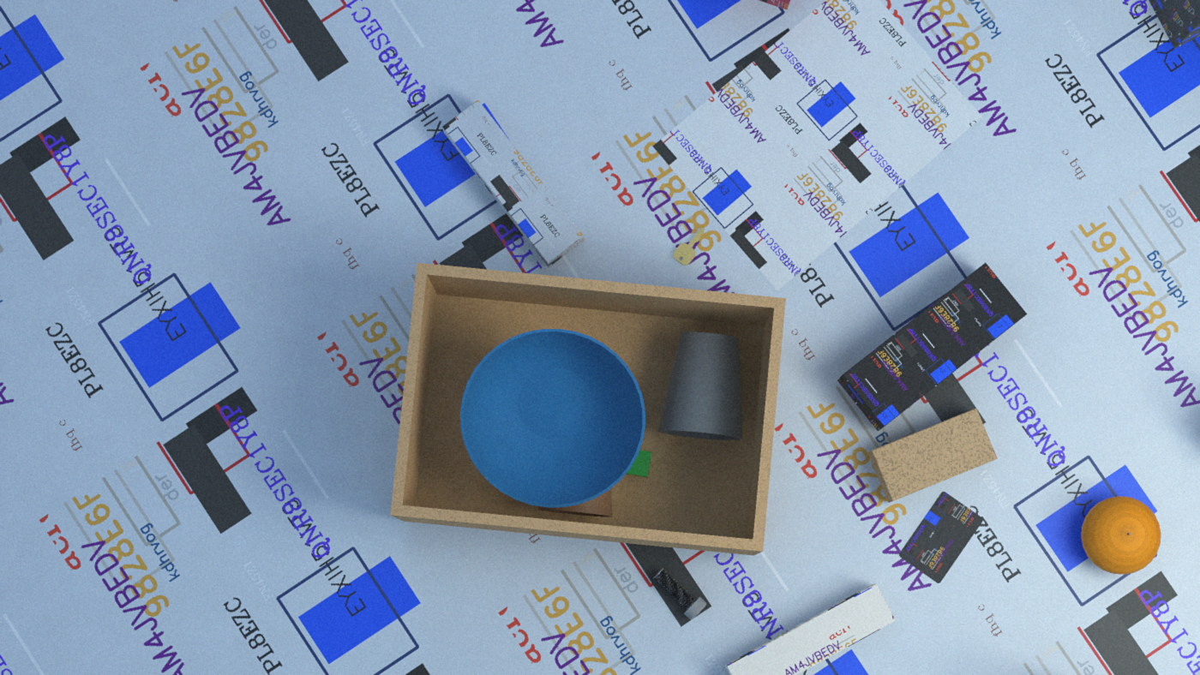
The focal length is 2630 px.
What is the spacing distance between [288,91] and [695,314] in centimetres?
51.4

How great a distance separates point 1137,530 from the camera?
2.761m

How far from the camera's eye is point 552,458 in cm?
277.2

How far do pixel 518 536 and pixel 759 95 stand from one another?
55.1 centimetres

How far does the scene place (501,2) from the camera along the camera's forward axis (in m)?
2.901

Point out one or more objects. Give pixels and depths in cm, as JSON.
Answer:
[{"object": "card", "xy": [940, 537], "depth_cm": 283.5}]

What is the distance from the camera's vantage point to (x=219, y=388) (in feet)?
9.371

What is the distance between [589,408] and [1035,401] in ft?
1.610

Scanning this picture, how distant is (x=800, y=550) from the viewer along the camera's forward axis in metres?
2.835

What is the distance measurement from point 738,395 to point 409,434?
1.181ft

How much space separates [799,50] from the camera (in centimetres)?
289.4

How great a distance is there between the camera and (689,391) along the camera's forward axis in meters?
2.769

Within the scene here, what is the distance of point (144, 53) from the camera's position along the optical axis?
2.896 meters

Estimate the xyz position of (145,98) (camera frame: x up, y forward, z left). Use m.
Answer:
(0.262, 2.891, 0.500)

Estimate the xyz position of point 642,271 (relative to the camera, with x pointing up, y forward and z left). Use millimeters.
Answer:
(72, 2868, -46)

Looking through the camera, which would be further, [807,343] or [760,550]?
[807,343]
